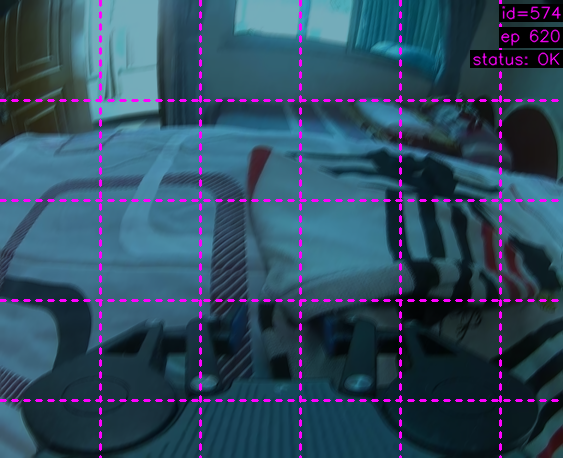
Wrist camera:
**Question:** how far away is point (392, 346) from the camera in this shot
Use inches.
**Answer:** 3.5 inches.

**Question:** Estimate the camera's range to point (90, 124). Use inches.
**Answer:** 54.4 inches.

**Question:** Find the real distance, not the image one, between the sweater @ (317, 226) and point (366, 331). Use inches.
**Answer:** 4.0 inches.

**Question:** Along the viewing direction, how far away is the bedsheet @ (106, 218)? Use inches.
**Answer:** 7.3 inches.

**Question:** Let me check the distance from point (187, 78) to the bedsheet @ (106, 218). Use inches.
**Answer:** 54.3 inches.

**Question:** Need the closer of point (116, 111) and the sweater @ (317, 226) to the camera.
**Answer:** The sweater @ (317, 226).

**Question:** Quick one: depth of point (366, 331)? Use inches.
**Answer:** 3.5 inches.

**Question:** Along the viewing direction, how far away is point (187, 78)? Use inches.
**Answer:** 46.4 inches.

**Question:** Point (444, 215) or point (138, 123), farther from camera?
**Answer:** Point (138, 123).

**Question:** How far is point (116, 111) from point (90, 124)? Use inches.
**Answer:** 45.6 inches.

